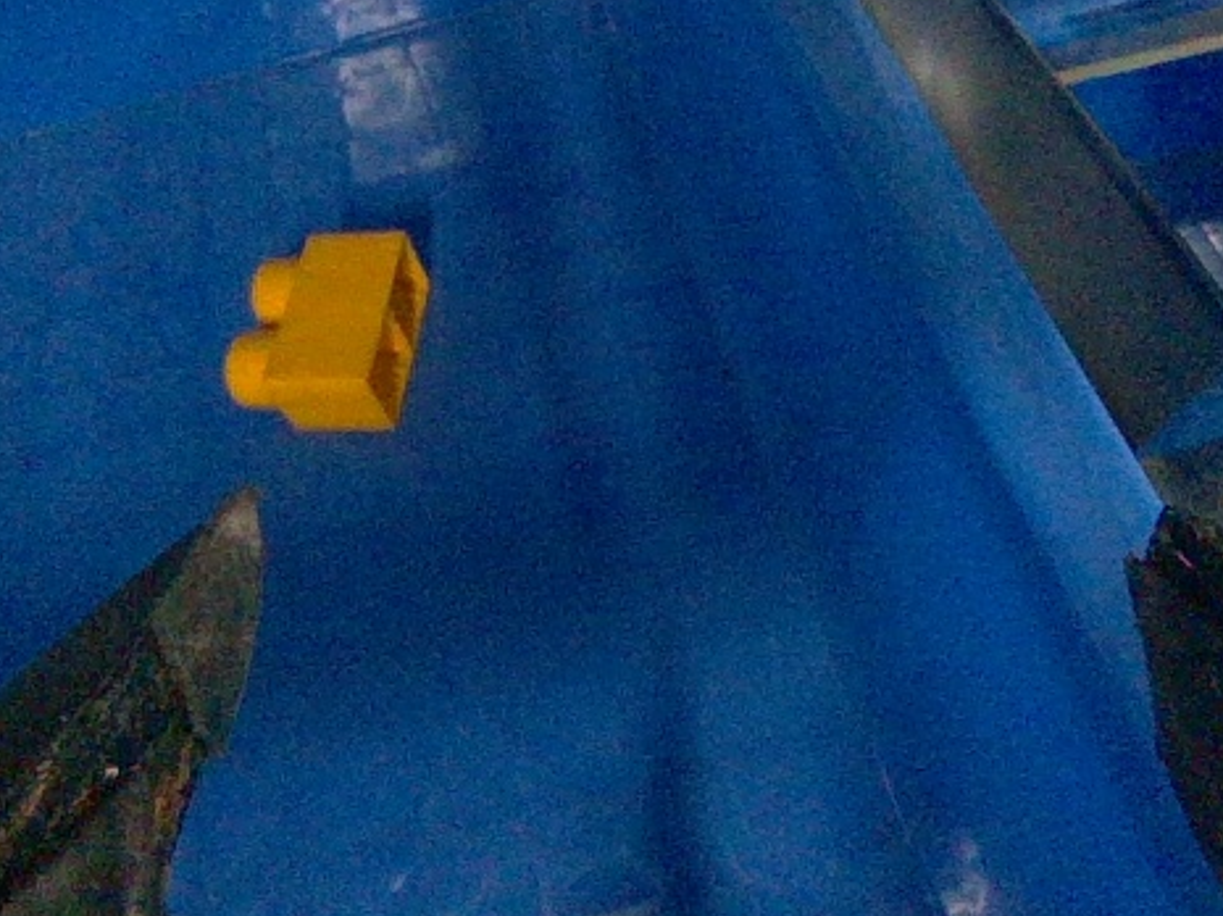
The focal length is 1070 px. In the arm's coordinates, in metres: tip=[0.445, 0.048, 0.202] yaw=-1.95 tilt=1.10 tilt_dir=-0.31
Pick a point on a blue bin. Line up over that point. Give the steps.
Blue bin: at (714, 614)
Spot straight below the gripper: (764, 826)
Offset right in the picture ≈ -0.009 m
Offset up in the picture ≈ 0.057 m
Picture right, in the arm's axes = (cos(yaw), sin(yaw)) = (cos(-1.95), sin(-1.95)) = (-0.370, -0.929)
Picture up, in the arm's axes = (-sin(yaw), cos(yaw)) = (0.929, -0.370)
Move = offset right × picture right + offset up × picture up = -0.009 × (-0.370, -0.929) + 0.057 × (0.929, -0.370) = (0.056, -0.013) m
Goal = tip + move = (0.445, 0.048) + (0.056, -0.013) = (0.501, 0.035) m
Distance to move = √(0.056² + (-0.013)²) = 0.057 m
Already lined up (within 0.02 m)? 0.057 ≥ 0.02, so no
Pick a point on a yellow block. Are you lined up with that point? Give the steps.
Yellow block: at (340, 306)
Spot straight below the gripper: (764, 826)
Offset right in the picture ≈ -0.124 m
Offset up in the picture ≈ 0.164 m
Picture right, in the arm's axes = (cos(yaw), sin(yaw)) = (cos(-1.95), sin(-1.95)) = (-0.370, -0.929)
Picture up, in the arm's axes = (-sin(yaw), cos(yaw)) = (0.929, -0.370)
Move = offset right × picture right + offset up × picture up = -0.124 × (-0.370, -0.929) + 0.164 × (0.929, -0.370) = (0.198, 0.055) m
Goal = tip + move = (0.445, 0.048) + (0.198, 0.055) = (0.643, 0.103) m
Distance to move = √(0.198² + 0.055²) = 0.205 m
Lined up (within 0.02 m)? 0.205 ≥ 0.02, so no
